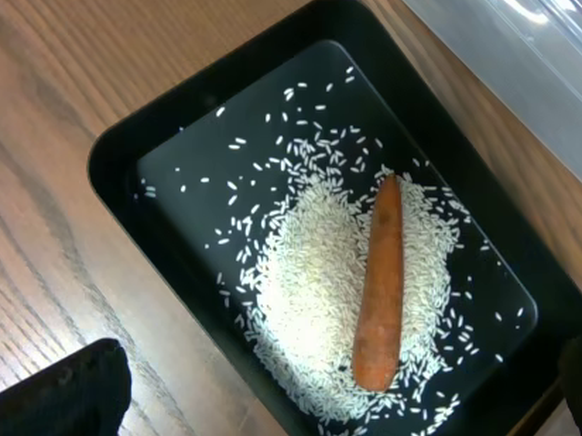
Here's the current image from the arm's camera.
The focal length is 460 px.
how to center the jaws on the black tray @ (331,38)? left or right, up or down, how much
left: 0.8 cm and up: 3.4 cm
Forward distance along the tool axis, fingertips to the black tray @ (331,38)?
25.0 cm
